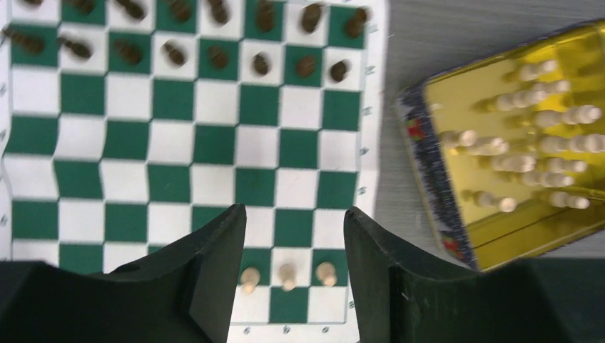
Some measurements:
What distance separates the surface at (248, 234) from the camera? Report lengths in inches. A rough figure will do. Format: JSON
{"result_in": 11}
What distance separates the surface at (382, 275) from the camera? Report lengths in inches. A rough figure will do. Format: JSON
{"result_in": 3}
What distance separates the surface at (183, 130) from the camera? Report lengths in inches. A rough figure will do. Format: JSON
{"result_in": 11}
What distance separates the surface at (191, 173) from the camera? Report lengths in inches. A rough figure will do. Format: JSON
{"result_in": 11}
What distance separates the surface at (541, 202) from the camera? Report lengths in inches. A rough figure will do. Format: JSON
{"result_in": 12}
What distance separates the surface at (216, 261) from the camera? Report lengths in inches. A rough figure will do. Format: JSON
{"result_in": 4}
